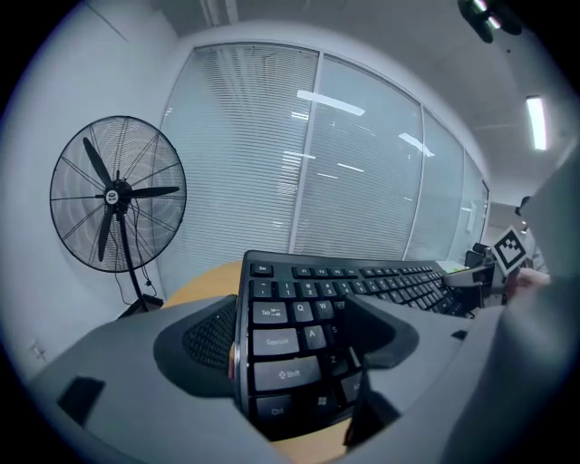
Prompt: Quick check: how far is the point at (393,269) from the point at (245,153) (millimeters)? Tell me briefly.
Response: Going straight from the point at (393,269) to the point at (245,153) covers 863 mm.

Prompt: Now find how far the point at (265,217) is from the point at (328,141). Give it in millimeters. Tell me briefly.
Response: Going straight from the point at (328,141) to the point at (265,217) covers 616 mm.

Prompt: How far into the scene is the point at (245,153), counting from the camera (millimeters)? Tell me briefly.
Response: The depth of the point at (245,153) is 719 mm.

